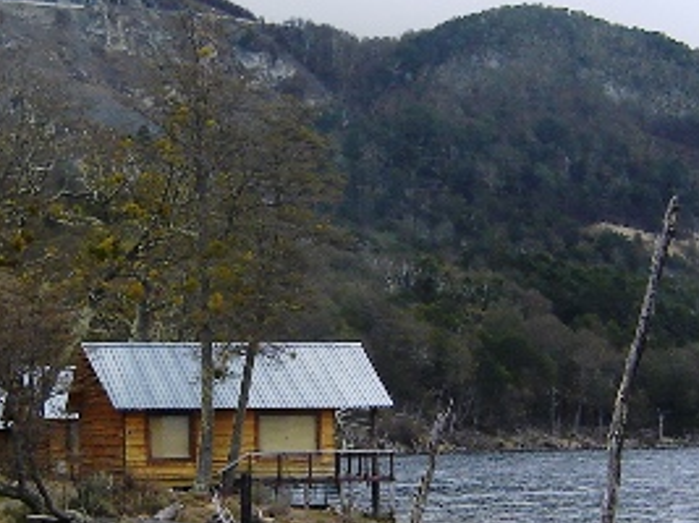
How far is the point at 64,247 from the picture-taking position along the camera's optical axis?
152 ft

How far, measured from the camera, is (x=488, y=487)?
75703mm

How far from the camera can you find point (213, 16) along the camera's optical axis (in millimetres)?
51764

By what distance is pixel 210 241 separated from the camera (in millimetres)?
48336

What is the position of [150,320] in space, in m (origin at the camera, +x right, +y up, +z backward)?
(-7.49, -2.21, -57.77)

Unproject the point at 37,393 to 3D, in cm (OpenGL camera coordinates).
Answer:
(-676, -286, -3310)

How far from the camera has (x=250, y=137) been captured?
4970 centimetres

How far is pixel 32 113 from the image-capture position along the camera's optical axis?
4634cm

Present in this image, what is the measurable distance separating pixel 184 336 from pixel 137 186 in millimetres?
12131

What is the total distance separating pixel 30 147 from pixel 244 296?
329 inches

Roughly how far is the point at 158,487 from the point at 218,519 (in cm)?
891

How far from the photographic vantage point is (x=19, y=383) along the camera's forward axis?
32.9 meters

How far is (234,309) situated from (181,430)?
7.87 m

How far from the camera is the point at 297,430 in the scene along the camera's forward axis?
57.6 meters

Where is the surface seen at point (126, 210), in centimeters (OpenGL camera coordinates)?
(-674, 154, -4663)

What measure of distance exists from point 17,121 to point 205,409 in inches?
428

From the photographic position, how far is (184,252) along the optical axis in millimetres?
48458

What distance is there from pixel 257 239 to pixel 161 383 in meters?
7.94
